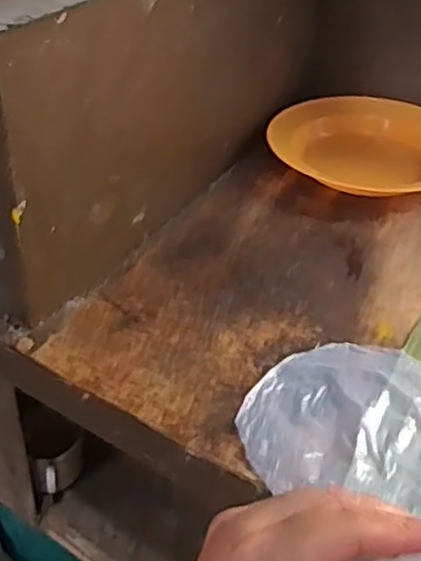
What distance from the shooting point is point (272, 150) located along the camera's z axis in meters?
0.73

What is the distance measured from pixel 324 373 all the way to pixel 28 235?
237mm

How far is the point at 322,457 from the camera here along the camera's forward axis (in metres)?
0.44

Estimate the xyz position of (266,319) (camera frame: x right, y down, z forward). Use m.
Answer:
(0.044, 0.028, 0.543)

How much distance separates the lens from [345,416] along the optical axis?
0.47m

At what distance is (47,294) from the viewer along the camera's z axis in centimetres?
53.1

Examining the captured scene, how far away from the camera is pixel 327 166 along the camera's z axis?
72.6 centimetres

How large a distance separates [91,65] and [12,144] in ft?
0.29

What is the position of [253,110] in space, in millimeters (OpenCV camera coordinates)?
(48, -195, 729)

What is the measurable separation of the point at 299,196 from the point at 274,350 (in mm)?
229

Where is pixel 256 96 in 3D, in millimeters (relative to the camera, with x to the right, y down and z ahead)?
(52, -211, 725)

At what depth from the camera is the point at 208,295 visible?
567mm

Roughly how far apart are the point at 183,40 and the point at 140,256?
200 millimetres

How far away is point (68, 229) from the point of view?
516 mm

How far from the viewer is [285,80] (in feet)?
2.51

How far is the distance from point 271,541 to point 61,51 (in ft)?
1.07

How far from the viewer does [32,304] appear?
520 mm
